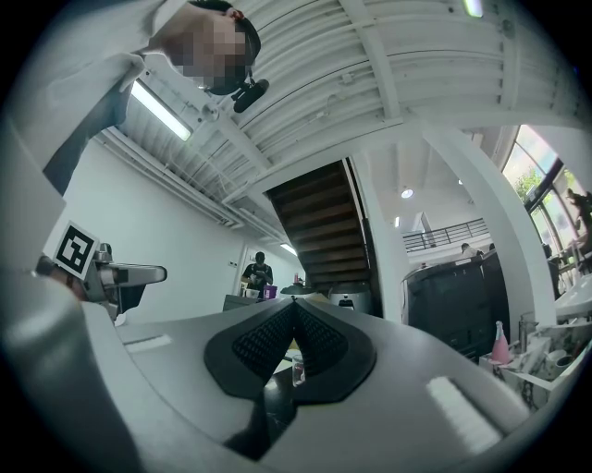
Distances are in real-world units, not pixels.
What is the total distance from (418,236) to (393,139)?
690.4 cm

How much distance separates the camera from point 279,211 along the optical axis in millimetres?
2304

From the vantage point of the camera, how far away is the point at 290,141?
1.563 meters

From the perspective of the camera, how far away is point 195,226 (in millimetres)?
2280

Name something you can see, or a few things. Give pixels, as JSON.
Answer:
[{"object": "cup", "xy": [297, 368]}]

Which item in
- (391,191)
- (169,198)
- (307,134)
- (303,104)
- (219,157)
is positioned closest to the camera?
(303,104)

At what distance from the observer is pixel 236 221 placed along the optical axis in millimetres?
2592

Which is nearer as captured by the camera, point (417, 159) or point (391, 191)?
point (417, 159)

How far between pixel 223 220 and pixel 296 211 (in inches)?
60.54

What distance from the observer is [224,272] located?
2.561 metres

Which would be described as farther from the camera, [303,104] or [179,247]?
[179,247]

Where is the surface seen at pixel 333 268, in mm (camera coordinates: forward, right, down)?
(2541, 697, 673)

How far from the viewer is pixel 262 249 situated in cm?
351.3

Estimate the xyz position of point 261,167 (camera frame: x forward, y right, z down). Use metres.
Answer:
(1.725, -0.466, -0.865)

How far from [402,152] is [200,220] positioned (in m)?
6.235

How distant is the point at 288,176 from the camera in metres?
1.773

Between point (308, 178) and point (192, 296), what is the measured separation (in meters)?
2.708

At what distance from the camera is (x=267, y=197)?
2.172 metres
